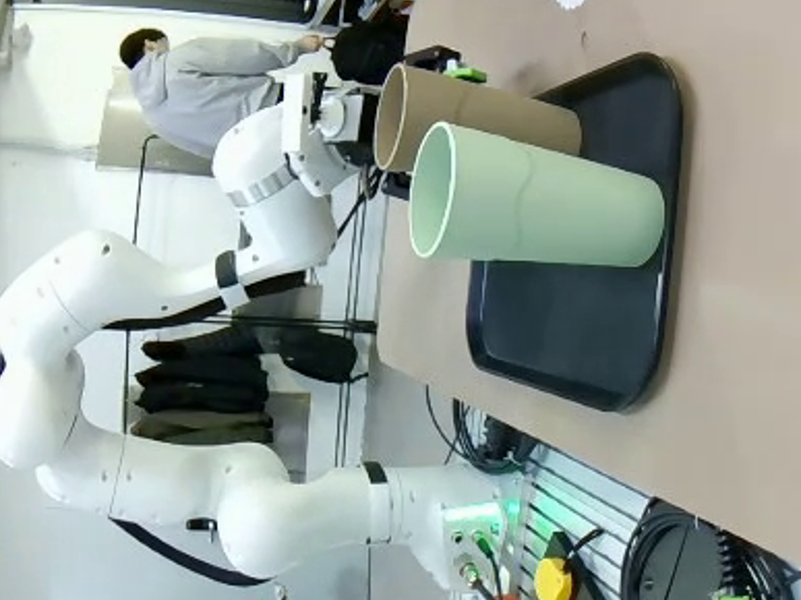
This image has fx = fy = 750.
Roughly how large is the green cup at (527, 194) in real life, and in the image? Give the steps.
Physical size ~ 17.2 cm
Endpoints: (413, 189), (663, 200)
Size in pixels = sqrt((663 - 413)**2 + (200 - 189)**2) = 250 px
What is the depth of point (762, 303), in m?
0.41
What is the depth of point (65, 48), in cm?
359.3
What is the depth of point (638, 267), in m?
0.52
